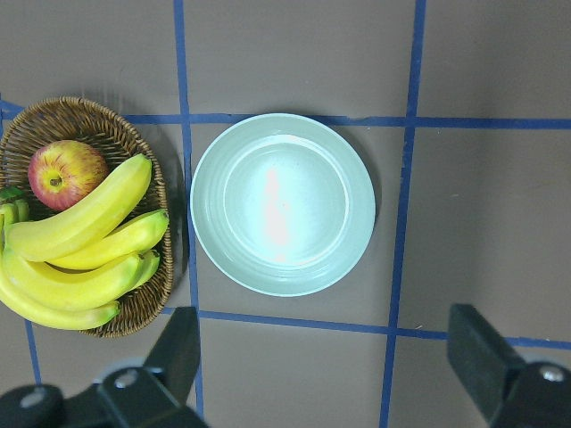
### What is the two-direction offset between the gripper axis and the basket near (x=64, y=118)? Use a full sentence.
Aligning the claw with the basket near (x=64, y=118) in the gripper's frame takes 26.6 centimetres to the left and 7.9 centimetres up.

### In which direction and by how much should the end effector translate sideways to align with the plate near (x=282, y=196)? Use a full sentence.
Measured left/right from the fingertips, the plate near (x=282, y=196) sits 2.9 centimetres to the left.

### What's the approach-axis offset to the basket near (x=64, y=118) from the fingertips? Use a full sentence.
The approach-axis offset between the TCP and the basket near (x=64, y=118) is 31.0 centimetres.

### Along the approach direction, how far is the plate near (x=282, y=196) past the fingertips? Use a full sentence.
Projected onto the approach axis, the distance from the fingertips to the plate near (x=282, y=196) comes to 29.9 centimetres.

